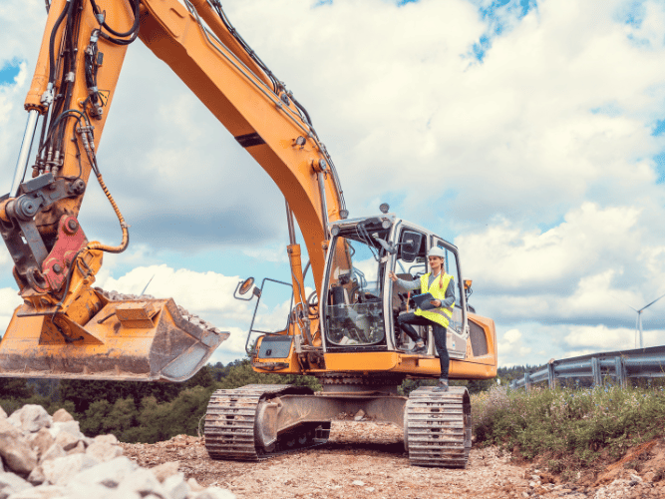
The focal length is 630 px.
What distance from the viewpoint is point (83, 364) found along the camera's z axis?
18.1ft

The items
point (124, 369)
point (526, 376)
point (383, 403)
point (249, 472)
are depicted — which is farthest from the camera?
point (526, 376)

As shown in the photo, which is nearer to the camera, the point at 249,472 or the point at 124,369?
the point at 124,369

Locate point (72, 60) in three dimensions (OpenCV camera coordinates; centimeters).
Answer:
(-243, -177, 588)

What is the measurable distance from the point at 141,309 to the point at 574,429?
473 cm

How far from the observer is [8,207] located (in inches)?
203

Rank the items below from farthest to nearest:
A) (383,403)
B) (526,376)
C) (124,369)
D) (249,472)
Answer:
(526,376)
(383,403)
(249,472)
(124,369)

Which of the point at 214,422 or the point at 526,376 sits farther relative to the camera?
the point at 526,376

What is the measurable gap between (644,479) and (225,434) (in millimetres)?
4334

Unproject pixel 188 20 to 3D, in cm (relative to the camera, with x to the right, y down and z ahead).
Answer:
(-162, -259, 712)

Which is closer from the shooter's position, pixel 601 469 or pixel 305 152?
pixel 601 469

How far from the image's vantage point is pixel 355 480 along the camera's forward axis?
6.19 m

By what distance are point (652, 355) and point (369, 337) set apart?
3.78 meters

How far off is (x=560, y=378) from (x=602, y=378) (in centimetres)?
230

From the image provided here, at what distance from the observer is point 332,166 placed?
29.3 feet

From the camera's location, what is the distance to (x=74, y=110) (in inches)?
229

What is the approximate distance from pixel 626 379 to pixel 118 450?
707 centimetres

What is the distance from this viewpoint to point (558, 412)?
24.8ft

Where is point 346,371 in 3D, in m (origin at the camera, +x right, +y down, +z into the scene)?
(0.17, 1.45, 7.50)

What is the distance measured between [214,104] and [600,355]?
266 inches

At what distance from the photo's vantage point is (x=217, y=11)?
310 inches

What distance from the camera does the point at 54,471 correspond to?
3451 millimetres

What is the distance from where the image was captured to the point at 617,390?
7104mm
